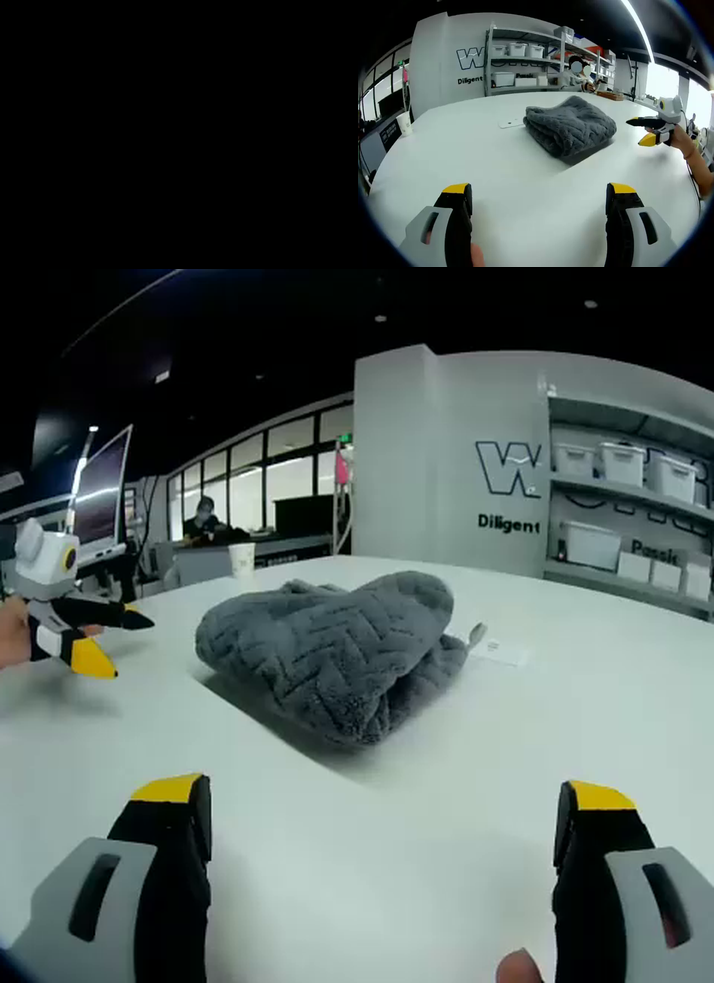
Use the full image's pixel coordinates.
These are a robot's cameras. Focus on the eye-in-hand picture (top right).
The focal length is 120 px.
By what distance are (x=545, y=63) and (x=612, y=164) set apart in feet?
9.504

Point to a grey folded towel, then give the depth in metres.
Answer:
(569, 127), 0.179 metres

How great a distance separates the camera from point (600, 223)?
93 millimetres

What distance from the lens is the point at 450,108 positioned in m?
0.542

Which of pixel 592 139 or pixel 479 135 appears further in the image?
pixel 479 135

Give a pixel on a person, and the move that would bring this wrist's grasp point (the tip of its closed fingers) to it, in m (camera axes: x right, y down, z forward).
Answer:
(580, 75), offset (0.650, -0.936, 1.442)

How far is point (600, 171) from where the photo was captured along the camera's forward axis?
0.570 ft

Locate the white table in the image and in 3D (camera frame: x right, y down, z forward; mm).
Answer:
(497, 167), at (-67, 55, 180)

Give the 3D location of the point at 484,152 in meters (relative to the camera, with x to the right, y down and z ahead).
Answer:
(-0.104, 0.037, 0.211)

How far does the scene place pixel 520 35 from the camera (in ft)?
5.725

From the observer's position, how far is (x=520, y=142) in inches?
9.93

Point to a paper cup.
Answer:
[405,123]

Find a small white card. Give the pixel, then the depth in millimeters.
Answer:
(509, 123), 343 millimeters

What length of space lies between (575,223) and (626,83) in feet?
20.047

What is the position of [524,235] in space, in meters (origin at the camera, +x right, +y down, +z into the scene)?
(-0.014, 0.105, 0.088)

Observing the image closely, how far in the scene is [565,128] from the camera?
0.577 feet

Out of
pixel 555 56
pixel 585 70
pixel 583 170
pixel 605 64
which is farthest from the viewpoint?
pixel 605 64

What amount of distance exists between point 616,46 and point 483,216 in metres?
5.880

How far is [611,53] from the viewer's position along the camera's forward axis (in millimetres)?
3537

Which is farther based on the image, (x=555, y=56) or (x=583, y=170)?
(x=555, y=56)

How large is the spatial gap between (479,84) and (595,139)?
249.9 centimetres

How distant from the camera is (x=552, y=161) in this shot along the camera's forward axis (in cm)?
19.8
